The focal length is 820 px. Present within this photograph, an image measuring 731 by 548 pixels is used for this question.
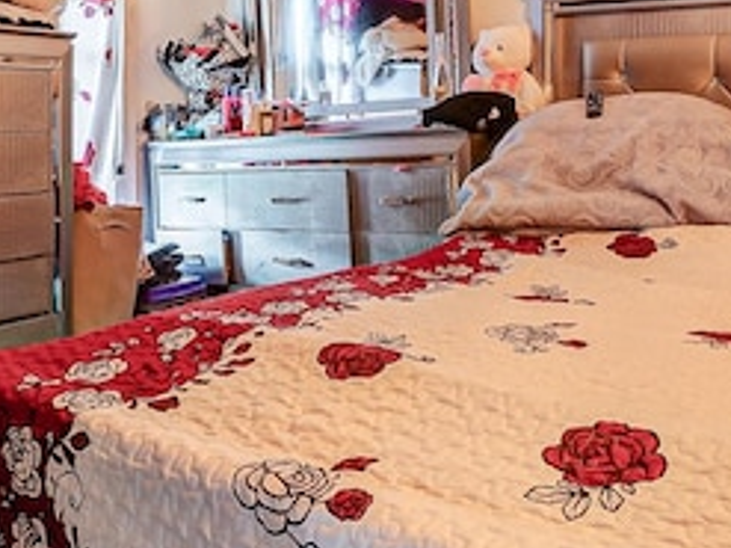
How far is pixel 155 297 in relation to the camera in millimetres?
3179

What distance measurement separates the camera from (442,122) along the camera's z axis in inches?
102

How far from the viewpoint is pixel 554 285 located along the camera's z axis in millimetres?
1485

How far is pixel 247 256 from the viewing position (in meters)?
3.31

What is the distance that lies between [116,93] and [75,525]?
290cm

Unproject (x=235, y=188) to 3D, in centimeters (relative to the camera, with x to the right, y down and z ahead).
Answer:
(-51, -36, 328)

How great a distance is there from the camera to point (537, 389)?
93 cm

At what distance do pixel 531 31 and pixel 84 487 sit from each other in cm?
238

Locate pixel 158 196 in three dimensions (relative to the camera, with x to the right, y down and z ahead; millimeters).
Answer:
(-891, -359, 3622)

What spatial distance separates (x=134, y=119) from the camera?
3.65 m

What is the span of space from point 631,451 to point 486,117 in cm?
192

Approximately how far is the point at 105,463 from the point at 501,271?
3.11ft

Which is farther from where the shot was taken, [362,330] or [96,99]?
[96,99]

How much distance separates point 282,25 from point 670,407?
313 centimetres

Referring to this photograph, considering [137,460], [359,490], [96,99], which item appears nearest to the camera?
[359,490]

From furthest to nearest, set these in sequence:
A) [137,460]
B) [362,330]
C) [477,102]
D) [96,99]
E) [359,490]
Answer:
1. [96,99]
2. [477,102]
3. [362,330]
4. [137,460]
5. [359,490]

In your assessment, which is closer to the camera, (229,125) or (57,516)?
(57,516)

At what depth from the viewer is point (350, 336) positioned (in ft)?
3.78

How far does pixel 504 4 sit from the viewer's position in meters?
2.95

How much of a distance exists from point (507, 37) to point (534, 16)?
0.20 meters

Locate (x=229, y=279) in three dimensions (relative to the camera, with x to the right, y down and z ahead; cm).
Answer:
(-54, 0, 338)

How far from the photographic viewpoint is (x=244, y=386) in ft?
3.26

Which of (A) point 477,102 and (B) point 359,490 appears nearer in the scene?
(B) point 359,490
